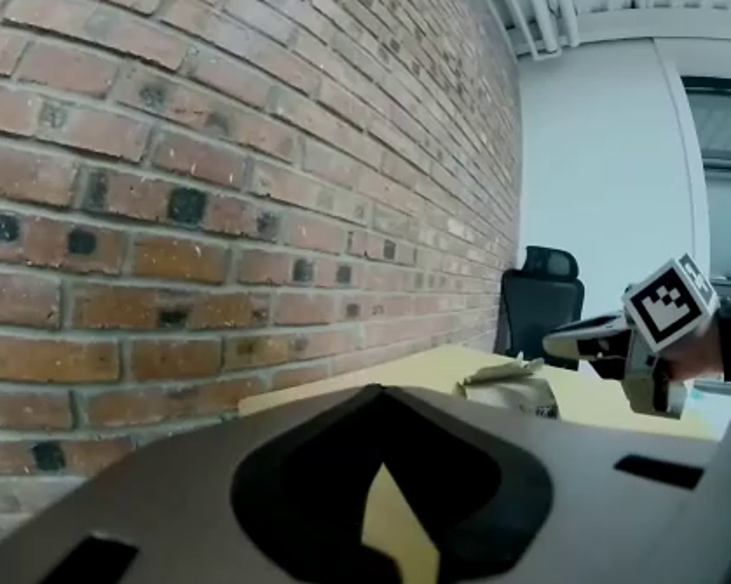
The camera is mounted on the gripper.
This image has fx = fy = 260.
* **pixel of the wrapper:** (508, 384)
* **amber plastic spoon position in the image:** no amber plastic spoon in view
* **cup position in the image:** no cup visible
